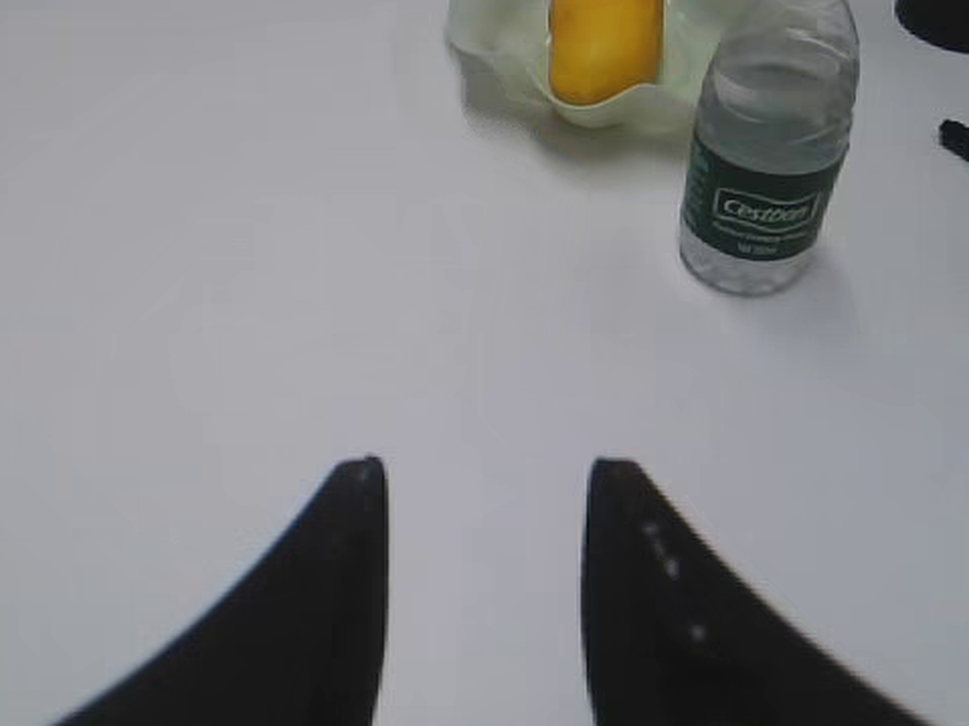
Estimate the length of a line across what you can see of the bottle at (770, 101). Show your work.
Real span ≈ 5.7 cm
Opposite edges: (702, 91), (850, 113)
Apparent span = √((850 - 702)² + (113 - 91)²) = 150 px
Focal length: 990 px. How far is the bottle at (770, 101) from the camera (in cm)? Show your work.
Depth = focal length × real span / apparent span = 990 × 5.7 / 150 = 37.6 cm
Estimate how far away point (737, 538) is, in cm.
37.3
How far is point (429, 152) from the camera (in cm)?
52.9
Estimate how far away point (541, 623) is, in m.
0.353
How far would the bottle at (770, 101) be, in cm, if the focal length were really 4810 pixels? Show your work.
Depth = focal length × real span / apparent span = 4810 × 5.7 / 150 = 182.8 cm
